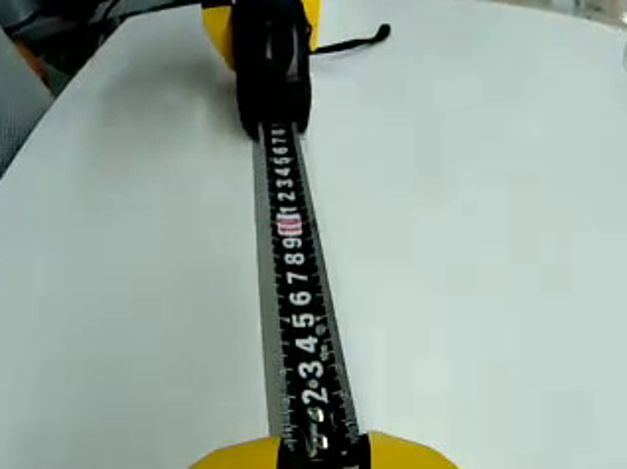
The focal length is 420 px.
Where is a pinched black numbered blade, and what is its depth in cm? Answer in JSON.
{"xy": [316, 422], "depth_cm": 11.9}
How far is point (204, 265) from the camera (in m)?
0.180
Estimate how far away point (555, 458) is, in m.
0.118
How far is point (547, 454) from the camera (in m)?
0.120
